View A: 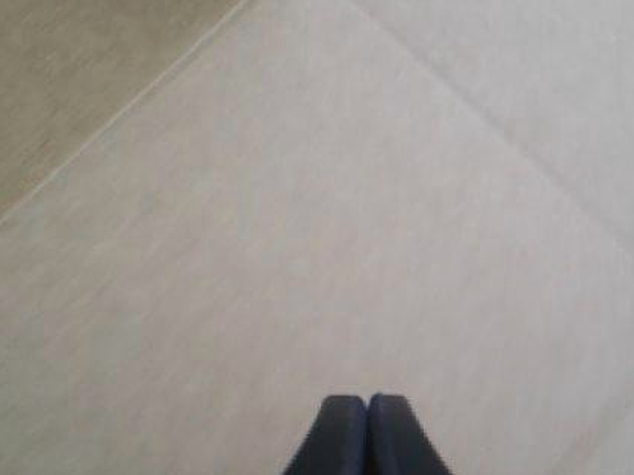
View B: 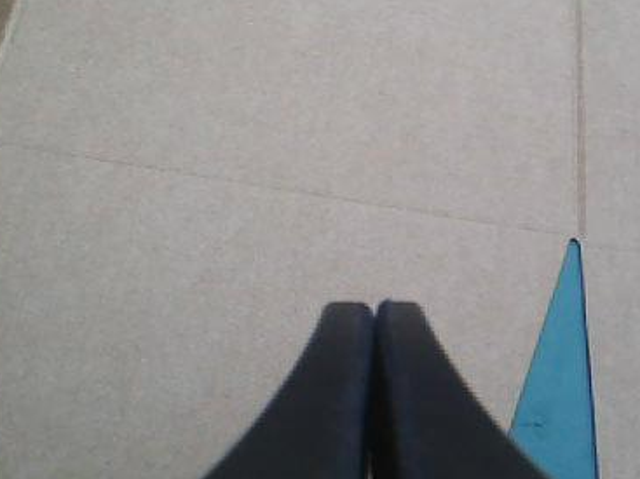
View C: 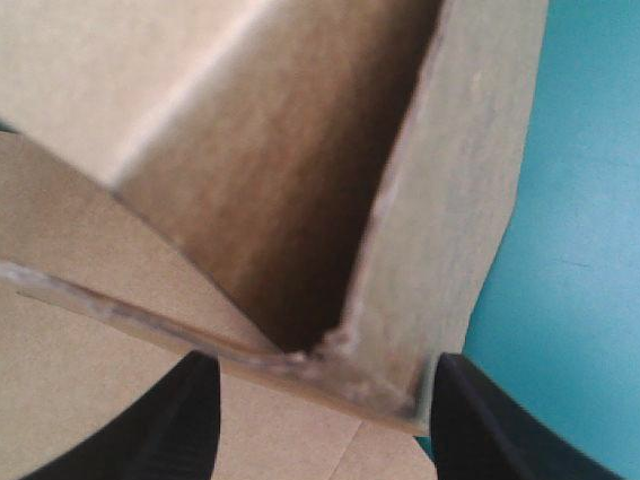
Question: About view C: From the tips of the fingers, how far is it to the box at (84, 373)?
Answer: 232 mm.

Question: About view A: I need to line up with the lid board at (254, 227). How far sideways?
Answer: Left: 40 mm.

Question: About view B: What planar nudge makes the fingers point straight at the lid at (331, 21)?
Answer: Left: 13 mm and up: 3 mm.

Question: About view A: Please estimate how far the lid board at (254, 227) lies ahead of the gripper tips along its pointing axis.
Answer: 162 mm.

